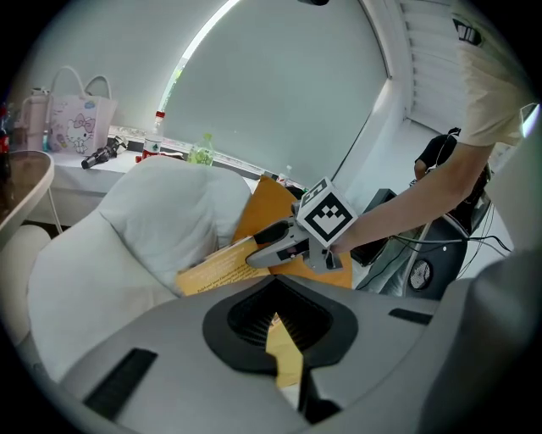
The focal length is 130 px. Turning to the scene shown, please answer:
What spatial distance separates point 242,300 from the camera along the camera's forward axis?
0.068m

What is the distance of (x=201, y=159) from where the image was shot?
458 millimetres

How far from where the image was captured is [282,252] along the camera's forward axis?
0.208m

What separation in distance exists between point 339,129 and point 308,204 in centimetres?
141.5

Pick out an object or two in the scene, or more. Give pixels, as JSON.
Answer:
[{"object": "pink bag", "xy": [72, 119]}]

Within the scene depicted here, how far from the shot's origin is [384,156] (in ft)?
5.093

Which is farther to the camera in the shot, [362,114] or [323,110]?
[362,114]

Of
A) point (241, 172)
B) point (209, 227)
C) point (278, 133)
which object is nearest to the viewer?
point (209, 227)

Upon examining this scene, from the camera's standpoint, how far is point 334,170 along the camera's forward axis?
153.7 centimetres

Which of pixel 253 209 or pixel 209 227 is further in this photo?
pixel 253 209

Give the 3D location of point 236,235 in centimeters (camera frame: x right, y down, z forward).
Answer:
(-9.5, 5.3, 32.8)

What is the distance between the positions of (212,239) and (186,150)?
1.937 ft

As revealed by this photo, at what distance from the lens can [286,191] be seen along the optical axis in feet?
1.714

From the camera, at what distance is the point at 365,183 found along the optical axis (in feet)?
5.509

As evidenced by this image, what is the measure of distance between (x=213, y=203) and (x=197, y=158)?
274 millimetres

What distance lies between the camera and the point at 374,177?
1707mm

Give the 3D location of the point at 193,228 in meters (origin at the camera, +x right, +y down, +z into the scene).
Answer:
(-0.158, 0.027, 0.230)

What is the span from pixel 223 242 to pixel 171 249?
0.546 feet
